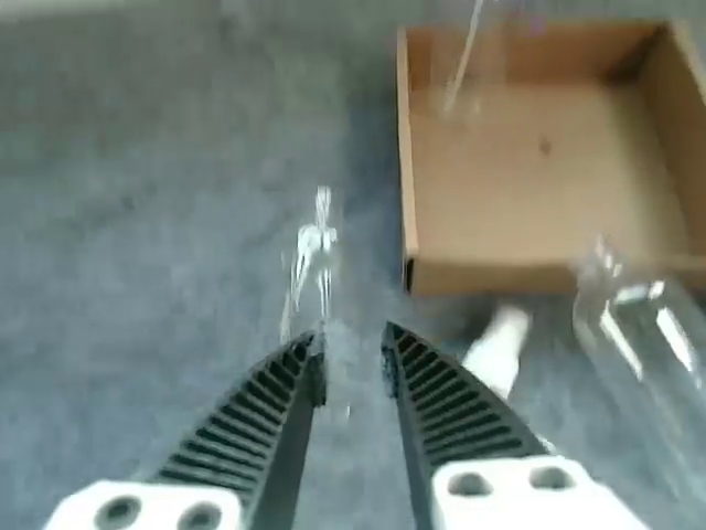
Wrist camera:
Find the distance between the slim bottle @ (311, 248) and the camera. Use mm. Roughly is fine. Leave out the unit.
261

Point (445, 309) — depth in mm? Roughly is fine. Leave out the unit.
241

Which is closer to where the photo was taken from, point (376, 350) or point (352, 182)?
point (376, 350)

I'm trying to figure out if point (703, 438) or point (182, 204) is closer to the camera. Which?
point (703, 438)

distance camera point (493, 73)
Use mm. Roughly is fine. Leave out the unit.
274

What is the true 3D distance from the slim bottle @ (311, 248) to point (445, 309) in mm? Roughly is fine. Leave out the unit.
75

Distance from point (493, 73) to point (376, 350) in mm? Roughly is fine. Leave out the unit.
164

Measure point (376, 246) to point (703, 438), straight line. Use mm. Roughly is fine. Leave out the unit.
166

